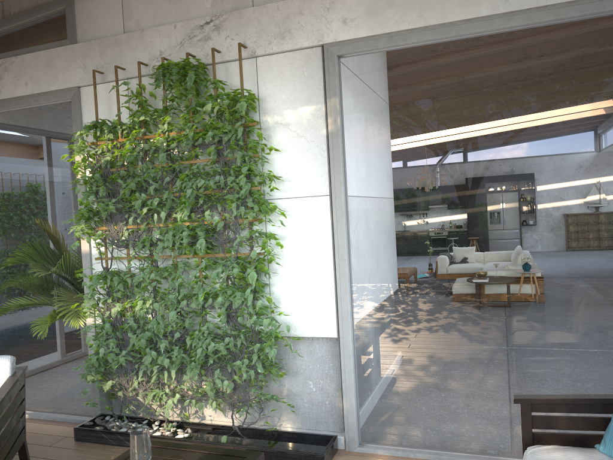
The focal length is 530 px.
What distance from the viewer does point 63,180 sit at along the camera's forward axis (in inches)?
167

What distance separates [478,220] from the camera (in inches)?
125

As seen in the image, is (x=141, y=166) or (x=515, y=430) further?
(x=141, y=166)

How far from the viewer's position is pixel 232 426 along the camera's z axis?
3597mm

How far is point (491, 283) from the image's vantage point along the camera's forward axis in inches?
125

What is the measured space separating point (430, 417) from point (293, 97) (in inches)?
88.1

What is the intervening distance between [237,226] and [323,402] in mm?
1331

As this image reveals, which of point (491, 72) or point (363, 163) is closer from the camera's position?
point (491, 72)

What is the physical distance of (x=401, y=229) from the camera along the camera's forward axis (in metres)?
3.34

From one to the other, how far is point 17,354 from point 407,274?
339cm

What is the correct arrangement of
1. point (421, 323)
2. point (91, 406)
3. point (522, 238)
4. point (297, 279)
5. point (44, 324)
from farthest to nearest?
point (44, 324) → point (91, 406) → point (297, 279) → point (421, 323) → point (522, 238)

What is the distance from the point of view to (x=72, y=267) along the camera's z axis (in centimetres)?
426

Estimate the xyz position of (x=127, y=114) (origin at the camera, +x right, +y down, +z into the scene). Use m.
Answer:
(-1.34, -0.87, 3.98)

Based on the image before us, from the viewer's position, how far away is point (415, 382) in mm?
3357

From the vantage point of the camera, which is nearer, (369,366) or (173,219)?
(369,366)

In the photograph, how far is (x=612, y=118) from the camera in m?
2.92

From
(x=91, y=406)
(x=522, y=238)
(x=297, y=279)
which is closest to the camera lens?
(x=522, y=238)

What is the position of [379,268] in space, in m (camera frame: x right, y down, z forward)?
(0.47, 0.25, 3.40)

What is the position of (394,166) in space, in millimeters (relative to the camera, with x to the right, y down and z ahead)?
(551, -397, 3338)

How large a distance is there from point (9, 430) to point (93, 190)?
66.8 inches

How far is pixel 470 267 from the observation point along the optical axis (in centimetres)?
321

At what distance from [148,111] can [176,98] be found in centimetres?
22

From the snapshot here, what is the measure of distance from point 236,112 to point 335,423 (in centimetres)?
219
